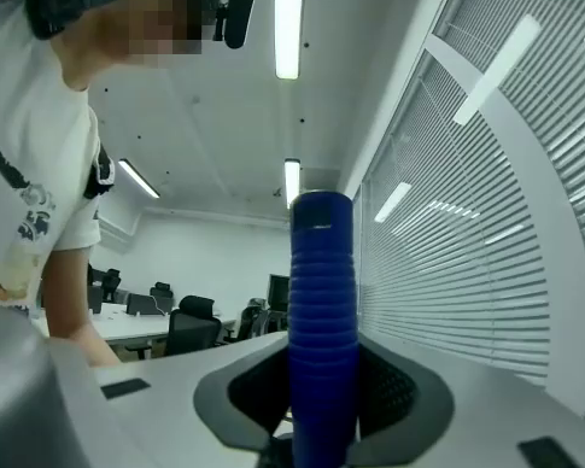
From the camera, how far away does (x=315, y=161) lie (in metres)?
3.34

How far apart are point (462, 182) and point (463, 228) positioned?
0.495ft

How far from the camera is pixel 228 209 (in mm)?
4525

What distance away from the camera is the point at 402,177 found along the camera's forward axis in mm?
859

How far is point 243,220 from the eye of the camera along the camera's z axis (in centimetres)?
436.5

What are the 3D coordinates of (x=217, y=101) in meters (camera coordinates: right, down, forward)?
(-1.184, -1.977, 2.400)

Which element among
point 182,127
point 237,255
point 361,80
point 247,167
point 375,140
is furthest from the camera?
point 237,255

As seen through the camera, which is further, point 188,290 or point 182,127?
point 188,290

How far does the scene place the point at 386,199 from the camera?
3.473 ft

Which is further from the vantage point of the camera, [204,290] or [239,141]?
[204,290]

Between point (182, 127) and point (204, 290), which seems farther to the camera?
point (204, 290)

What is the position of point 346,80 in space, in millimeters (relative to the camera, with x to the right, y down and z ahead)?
(626, -2030, 1918)

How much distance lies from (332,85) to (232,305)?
4.51 meters

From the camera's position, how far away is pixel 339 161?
10.627 ft

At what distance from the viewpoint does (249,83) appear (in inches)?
83.74

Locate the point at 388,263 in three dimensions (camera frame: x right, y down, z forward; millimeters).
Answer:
(537, 165, 916)

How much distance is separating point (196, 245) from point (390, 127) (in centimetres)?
464.7

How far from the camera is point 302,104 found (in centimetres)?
236.3

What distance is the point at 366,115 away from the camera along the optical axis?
174.7 centimetres

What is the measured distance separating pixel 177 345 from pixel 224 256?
9.828ft

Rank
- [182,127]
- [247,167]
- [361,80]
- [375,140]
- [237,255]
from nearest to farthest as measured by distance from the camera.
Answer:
[375,140] < [361,80] < [182,127] < [247,167] < [237,255]

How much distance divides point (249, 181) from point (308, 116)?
2.02 metres

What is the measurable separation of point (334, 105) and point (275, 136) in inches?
43.21
